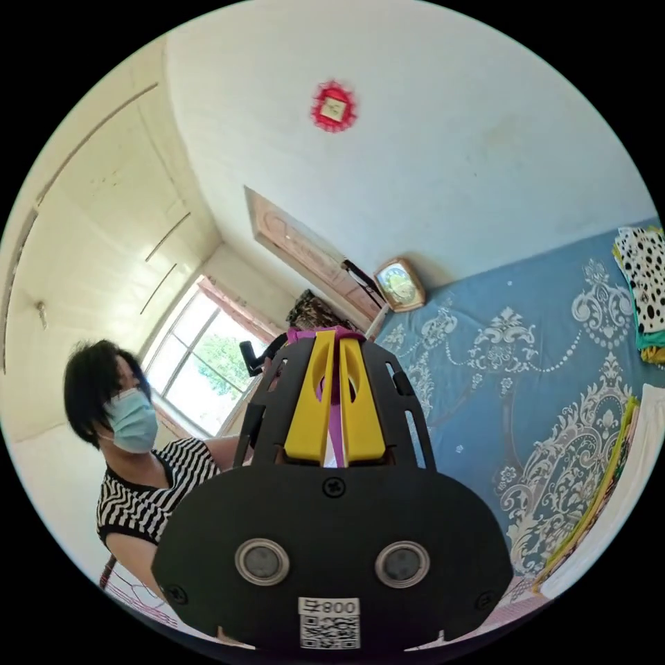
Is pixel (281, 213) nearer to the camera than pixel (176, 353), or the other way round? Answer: Pixel (281, 213).
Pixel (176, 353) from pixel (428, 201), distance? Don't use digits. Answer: Four hundred seventy-seven centimetres.
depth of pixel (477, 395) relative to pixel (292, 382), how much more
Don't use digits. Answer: Forty-three centimetres.
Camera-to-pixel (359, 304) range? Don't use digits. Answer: Two hundred fifty centimetres.
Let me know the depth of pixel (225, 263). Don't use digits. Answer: Three hundred fifty-six centimetres.
